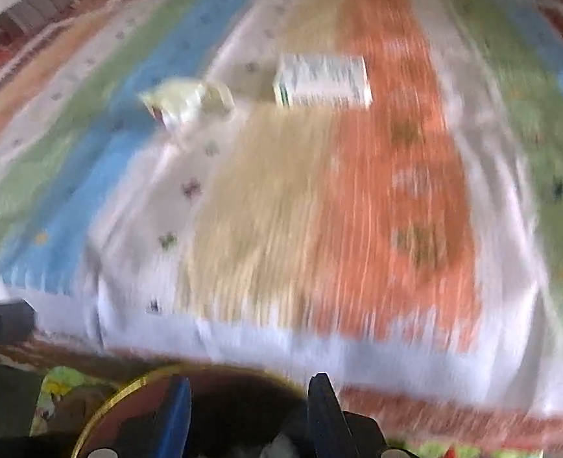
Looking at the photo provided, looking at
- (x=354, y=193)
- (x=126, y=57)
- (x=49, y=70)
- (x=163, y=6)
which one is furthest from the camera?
(x=163, y=6)

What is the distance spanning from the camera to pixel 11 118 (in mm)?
558

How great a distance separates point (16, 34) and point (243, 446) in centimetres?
131.1

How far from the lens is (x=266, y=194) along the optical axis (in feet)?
1.075

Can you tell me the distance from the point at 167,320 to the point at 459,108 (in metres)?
0.366

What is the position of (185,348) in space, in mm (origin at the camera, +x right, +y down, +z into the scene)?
(-74, 92, 292)

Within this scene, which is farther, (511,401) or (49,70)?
(49,70)

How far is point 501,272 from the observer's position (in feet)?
0.857

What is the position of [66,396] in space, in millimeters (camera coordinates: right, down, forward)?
(-336, 253, 518)

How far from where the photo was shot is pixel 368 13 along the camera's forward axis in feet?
1.929

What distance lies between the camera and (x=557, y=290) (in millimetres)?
249

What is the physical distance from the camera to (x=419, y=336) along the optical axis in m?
0.251

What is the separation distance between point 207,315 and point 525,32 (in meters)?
0.693

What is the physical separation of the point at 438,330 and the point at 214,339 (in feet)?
0.528

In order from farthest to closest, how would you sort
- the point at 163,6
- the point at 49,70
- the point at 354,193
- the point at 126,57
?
the point at 163,6, the point at 49,70, the point at 126,57, the point at 354,193

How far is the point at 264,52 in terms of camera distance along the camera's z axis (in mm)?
519

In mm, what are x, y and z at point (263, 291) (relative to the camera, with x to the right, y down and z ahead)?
(-13, 44, 278)

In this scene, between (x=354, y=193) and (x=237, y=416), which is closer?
(x=354, y=193)

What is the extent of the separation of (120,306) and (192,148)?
0.578ft

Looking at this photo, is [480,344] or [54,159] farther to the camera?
[54,159]

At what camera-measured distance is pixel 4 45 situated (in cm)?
92.0

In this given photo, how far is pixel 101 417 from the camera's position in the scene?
28.0 centimetres

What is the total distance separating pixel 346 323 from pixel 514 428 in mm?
169
